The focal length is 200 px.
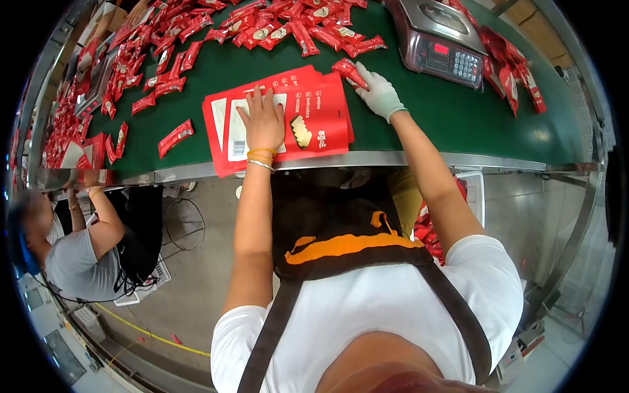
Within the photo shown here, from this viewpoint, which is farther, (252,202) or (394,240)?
(252,202)

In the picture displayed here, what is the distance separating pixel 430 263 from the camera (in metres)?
0.214

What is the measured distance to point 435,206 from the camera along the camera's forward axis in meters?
0.330

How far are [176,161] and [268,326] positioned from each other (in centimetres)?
50.5

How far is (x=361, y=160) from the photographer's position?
0.484m

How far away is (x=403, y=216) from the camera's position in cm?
56.7

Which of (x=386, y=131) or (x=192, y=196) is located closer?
(x=386, y=131)

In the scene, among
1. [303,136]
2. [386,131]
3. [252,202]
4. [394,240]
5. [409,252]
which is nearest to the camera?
[409,252]

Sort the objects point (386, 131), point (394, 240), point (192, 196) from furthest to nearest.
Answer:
point (192, 196)
point (386, 131)
point (394, 240)

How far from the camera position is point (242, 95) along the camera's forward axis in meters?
0.438

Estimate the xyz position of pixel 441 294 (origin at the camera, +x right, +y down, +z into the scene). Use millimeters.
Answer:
(141, 108, 170)

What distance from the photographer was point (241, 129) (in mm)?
446

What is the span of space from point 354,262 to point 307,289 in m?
0.072

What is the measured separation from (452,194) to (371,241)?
18.5cm

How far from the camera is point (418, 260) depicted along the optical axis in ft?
0.735

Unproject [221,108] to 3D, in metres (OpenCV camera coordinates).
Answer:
(-0.229, -0.218, 0.428)

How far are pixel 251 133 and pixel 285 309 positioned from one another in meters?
0.340

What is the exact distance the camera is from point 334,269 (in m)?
0.255

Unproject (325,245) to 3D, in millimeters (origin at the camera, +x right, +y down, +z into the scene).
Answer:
(19, 76, 308)

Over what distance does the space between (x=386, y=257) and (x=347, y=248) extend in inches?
2.38

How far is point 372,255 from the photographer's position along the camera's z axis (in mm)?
256

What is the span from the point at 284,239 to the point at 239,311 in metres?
0.258

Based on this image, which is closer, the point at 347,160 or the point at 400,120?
the point at 400,120
